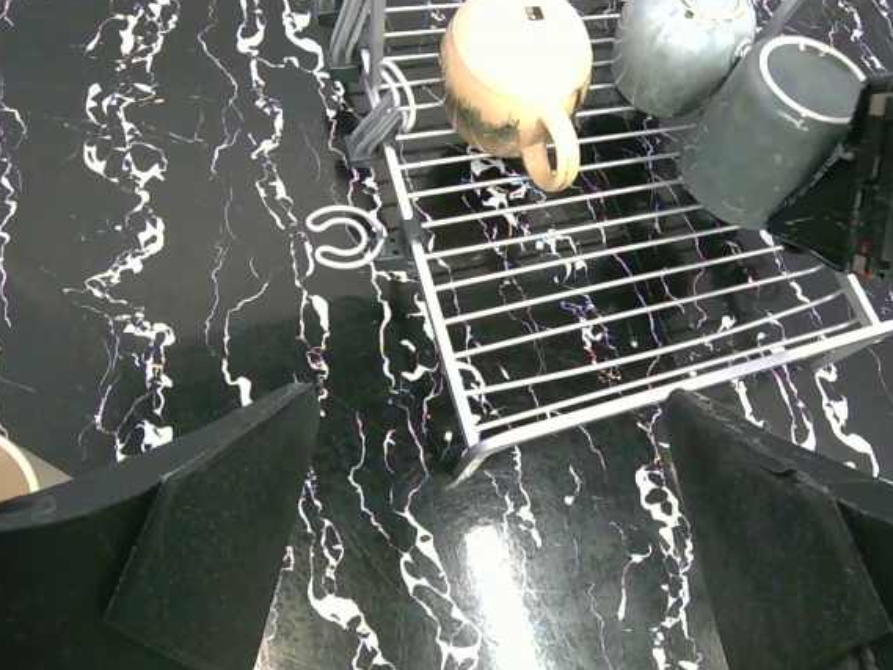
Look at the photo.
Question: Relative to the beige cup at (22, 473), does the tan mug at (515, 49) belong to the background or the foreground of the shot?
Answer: The background

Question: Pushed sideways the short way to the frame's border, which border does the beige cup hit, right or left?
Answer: Left

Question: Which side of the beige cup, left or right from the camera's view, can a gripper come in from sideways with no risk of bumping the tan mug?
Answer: Left

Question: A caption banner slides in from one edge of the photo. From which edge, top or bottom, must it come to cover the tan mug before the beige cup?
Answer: Top

